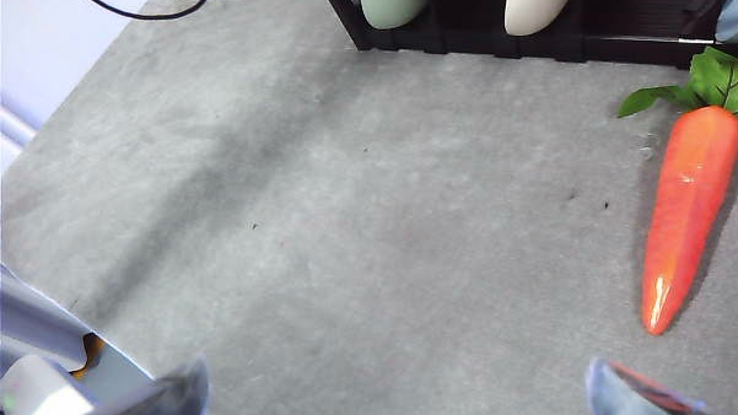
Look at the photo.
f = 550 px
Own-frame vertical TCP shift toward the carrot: up
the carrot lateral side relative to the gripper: right
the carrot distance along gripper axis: 24.2 cm
